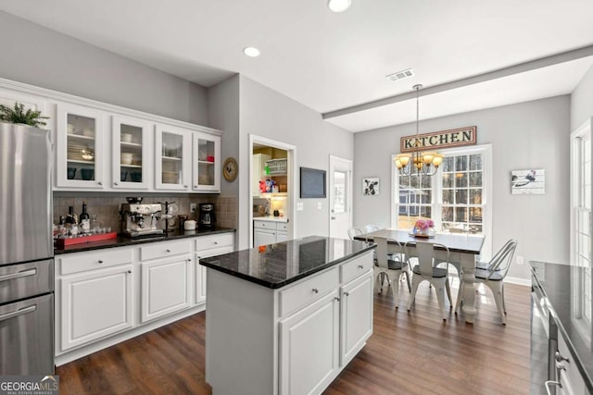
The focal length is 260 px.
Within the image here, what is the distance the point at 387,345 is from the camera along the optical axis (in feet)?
7.86

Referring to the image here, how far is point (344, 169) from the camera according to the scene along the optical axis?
5723mm

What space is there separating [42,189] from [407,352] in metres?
3.14

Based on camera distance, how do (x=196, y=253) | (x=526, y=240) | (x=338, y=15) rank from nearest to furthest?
(x=338, y=15) → (x=196, y=253) → (x=526, y=240)

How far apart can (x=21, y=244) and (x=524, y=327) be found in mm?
4455

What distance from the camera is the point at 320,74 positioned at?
337cm

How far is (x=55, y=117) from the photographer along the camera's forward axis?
2262 mm

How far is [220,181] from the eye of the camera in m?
3.59

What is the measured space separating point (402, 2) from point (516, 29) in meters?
1.20

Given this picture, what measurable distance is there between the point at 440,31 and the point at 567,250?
3645 millimetres

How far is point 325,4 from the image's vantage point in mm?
2127

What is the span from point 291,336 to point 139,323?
1.92m

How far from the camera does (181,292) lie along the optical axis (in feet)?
9.39

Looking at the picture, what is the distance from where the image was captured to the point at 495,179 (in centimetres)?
431

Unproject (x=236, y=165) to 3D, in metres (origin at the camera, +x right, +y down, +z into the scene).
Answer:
(-0.77, -0.42, 3.38)

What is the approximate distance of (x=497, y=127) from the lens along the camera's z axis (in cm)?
429

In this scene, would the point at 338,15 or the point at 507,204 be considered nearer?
the point at 338,15

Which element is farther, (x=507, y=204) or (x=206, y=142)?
(x=507, y=204)

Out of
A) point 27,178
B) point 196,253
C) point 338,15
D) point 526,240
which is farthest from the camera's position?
point 526,240

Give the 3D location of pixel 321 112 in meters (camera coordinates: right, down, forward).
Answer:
(0.46, -1.58, 4.85)

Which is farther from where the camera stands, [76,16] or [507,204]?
[507,204]

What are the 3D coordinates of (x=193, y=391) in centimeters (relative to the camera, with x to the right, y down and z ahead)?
(-72, 136, 183)

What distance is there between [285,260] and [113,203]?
2.29m
